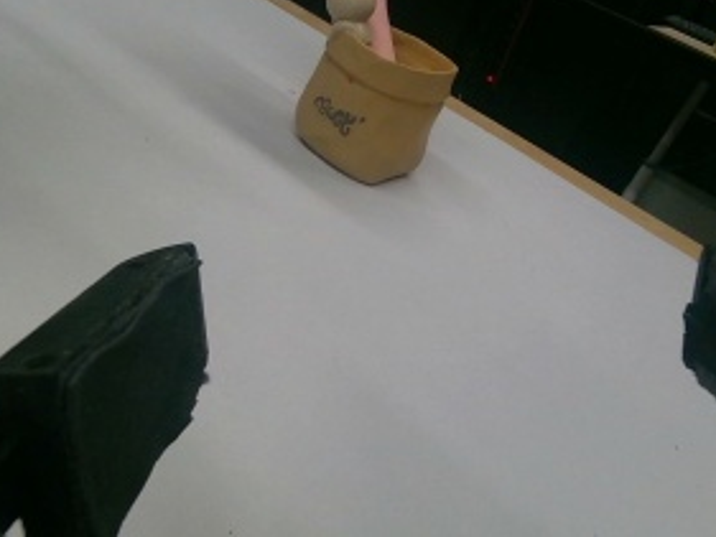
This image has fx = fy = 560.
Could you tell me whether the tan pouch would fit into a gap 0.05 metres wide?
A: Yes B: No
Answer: B
